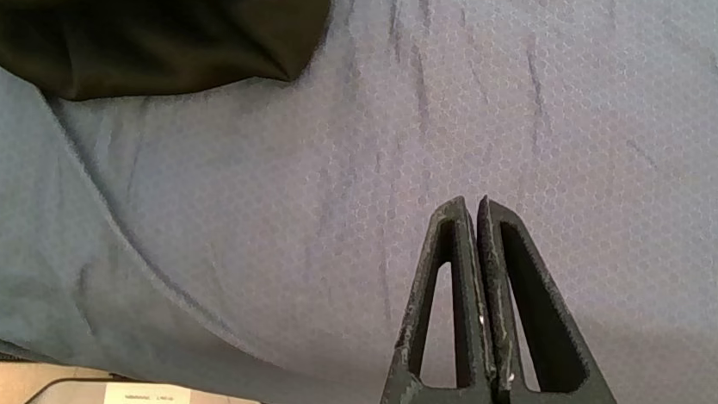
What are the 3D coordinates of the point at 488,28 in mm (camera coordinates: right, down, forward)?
(90, -120, 381)

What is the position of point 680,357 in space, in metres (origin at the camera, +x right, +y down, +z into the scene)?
(0.202, 0.098, 0.323)

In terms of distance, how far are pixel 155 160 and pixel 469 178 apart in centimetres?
20.6

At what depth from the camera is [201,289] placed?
371 millimetres

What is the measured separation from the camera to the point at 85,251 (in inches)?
14.98

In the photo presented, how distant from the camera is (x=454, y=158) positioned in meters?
0.354

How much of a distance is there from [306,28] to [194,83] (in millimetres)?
84

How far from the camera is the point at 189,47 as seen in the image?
14.70 inches

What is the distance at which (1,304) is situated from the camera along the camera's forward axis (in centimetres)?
40.2

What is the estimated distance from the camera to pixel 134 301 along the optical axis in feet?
1.251

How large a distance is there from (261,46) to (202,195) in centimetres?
10.3

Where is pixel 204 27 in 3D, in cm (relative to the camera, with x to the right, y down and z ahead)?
(-9.7, -11.0, 36.9)

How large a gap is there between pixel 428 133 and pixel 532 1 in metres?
0.128

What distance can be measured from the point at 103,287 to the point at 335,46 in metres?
0.221

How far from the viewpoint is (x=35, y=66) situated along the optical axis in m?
0.376

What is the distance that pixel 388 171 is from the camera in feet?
1.178

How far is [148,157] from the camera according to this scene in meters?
0.383

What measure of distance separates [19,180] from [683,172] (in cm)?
43.9
